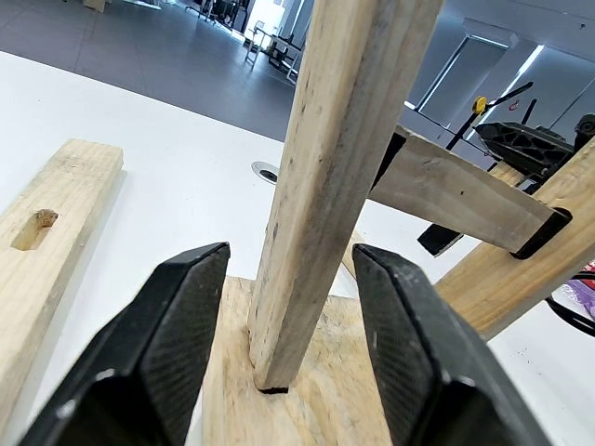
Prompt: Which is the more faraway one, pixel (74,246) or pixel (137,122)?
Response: Pixel (137,122).

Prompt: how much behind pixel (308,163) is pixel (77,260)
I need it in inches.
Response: 2.9 inches.

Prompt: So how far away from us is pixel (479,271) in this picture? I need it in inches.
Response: 7.1 inches.

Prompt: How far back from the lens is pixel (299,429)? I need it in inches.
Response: 5.0 inches.

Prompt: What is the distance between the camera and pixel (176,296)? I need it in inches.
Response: 2.5 inches.

